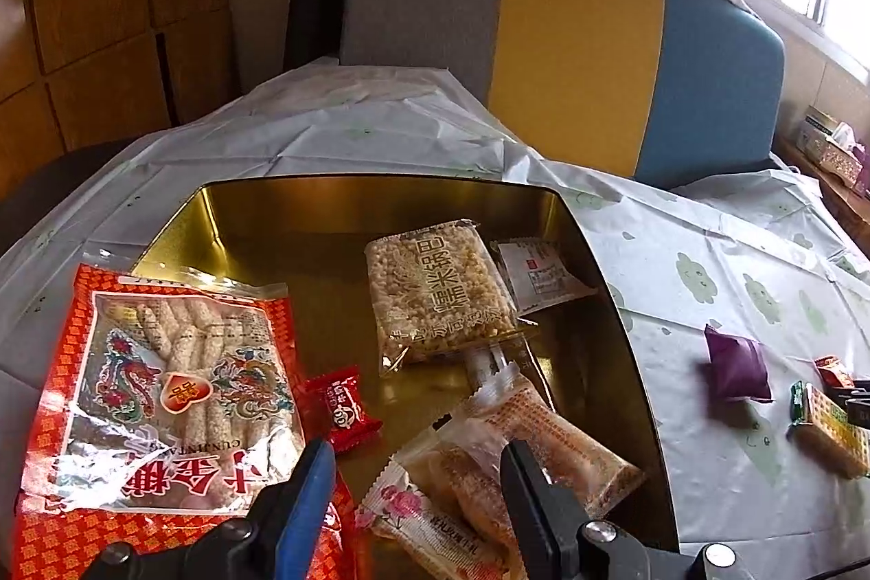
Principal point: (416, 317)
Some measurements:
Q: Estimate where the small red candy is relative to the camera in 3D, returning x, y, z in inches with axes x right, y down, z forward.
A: (-1.4, 1.3, 7.7)
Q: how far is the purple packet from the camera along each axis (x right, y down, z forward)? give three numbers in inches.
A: (8.4, 0.9, 8.6)
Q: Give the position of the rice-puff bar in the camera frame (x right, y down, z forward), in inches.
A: (0.5, -1.1, 9.2)
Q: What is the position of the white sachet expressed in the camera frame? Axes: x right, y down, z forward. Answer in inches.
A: (3.0, -1.5, 9.9)
